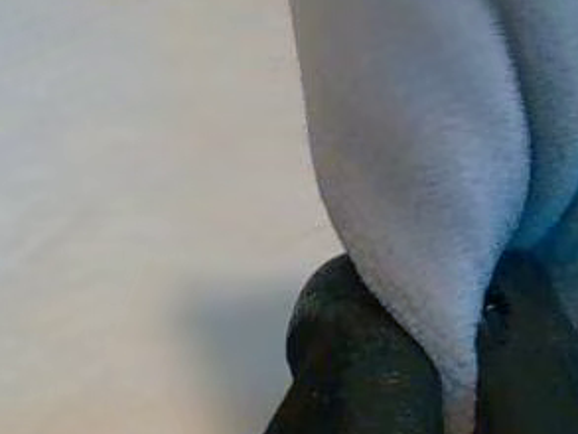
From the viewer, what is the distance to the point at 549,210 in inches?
3.45

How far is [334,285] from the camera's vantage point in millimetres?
80

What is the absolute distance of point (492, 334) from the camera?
7.0 centimetres

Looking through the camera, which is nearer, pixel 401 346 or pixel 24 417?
pixel 401 346

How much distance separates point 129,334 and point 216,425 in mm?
79

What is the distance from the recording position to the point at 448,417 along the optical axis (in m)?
0.07

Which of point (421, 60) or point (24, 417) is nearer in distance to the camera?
point (421, 60)

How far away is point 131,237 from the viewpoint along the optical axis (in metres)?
0.49

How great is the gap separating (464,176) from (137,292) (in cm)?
39.2

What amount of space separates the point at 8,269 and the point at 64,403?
117 mm

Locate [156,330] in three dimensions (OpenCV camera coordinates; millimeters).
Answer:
(-68, 60, 427)

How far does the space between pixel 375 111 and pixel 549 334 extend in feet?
0.10

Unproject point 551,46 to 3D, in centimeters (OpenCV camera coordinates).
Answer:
(2.7, -1.8, 8.1)

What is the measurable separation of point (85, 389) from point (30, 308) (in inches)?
2.92

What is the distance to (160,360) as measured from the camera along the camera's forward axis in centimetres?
41.0

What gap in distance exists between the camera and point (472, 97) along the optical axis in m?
0.08

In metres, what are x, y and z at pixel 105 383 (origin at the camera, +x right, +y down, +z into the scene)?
(-0.089, 0.082, 0.402)

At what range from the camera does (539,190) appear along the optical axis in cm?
8.6

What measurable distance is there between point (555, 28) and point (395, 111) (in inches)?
0.75

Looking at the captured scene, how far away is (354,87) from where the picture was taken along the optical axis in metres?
0.09
